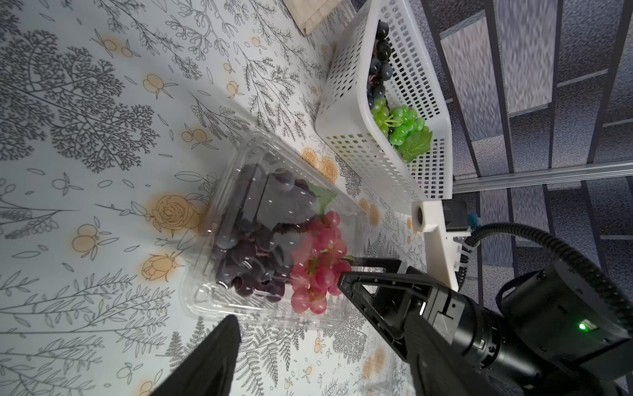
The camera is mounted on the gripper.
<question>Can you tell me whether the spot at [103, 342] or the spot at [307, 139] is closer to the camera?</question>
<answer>The spot at [103, 342] is the nearer one.</answer>
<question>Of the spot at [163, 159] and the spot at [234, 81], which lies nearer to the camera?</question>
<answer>That would be the spot at [163, 159].</answer>
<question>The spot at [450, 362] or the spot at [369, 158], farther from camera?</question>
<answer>The spot at [369, 158], by depth.</answer>
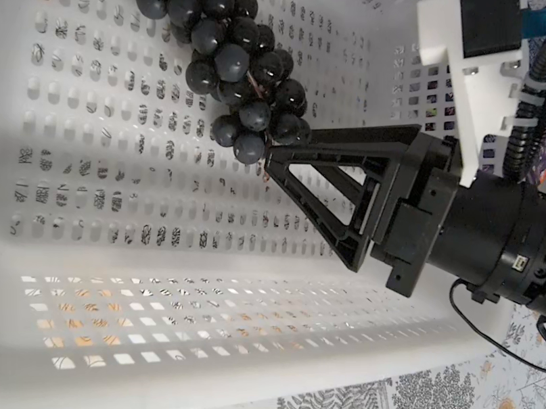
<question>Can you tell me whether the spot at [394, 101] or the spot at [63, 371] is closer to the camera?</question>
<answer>The spot at [63, 371] is the nearer one.</answer>
